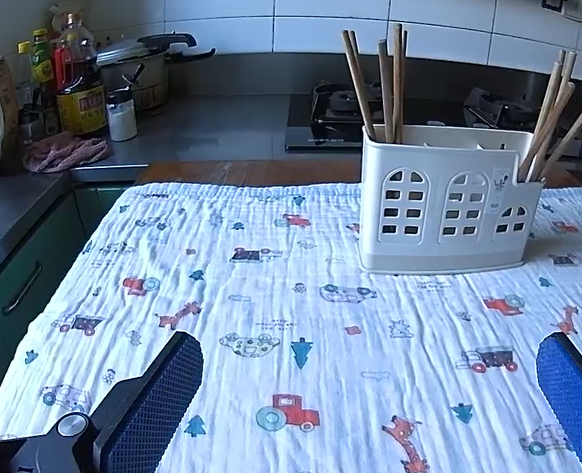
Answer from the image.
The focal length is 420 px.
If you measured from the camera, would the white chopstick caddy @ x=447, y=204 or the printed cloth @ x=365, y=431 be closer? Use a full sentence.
Of the white chopstick caddy @ x=447, y=204 and the printed cloth @ x=365, y=431, the shallower in depth is the printed cloth.
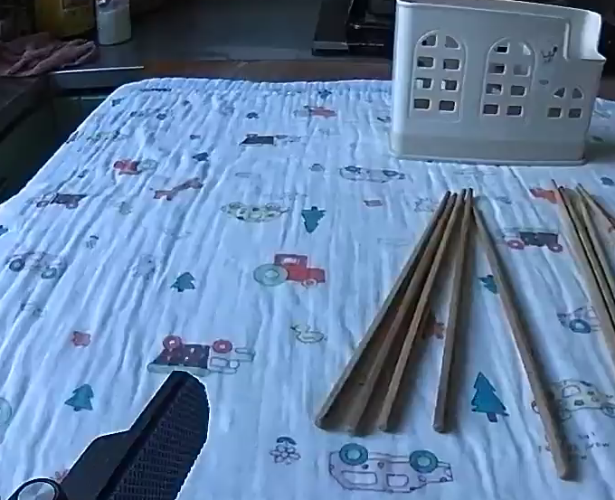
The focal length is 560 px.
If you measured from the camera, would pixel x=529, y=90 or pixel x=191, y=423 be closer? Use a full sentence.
Of pixel x=529, y=90 and pixel x=191, y=423, the shallower in depth is pixel x=191, y=423.
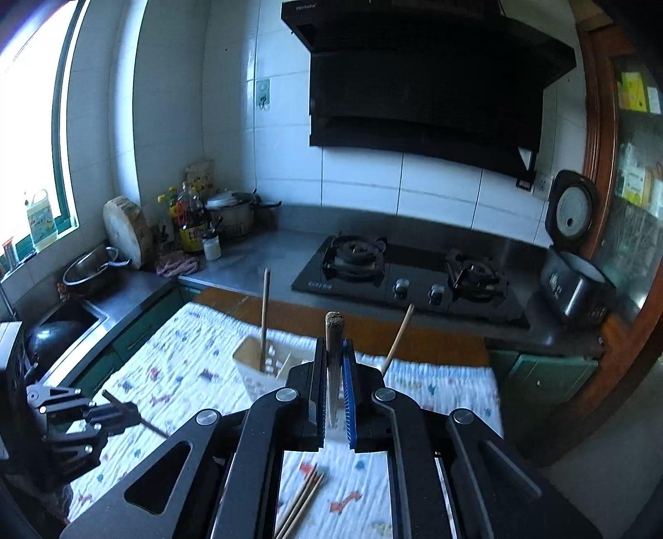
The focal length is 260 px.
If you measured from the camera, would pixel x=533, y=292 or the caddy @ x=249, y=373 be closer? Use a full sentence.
Of pixel x=533, y=292 and the caddy @ x=249, y=373, the shallower in depth is the caddy @ x=249, y=373.
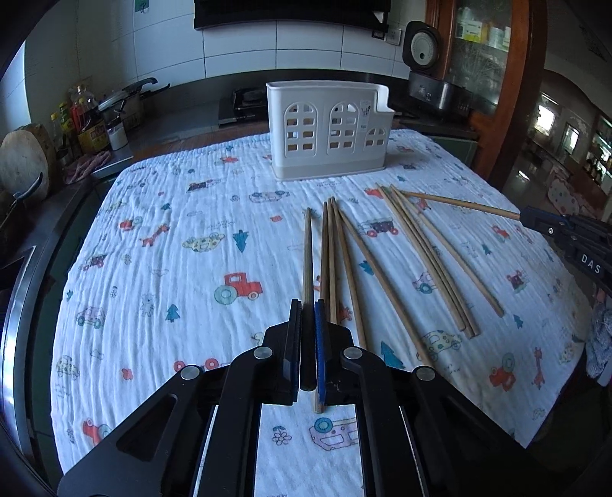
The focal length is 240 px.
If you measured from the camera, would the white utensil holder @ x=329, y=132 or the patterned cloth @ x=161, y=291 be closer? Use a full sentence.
Of the white utensil holder @ x=329, y=132 and the patterned cloth @ x=161, y=291, the shallower in depth is the patterned cloth.
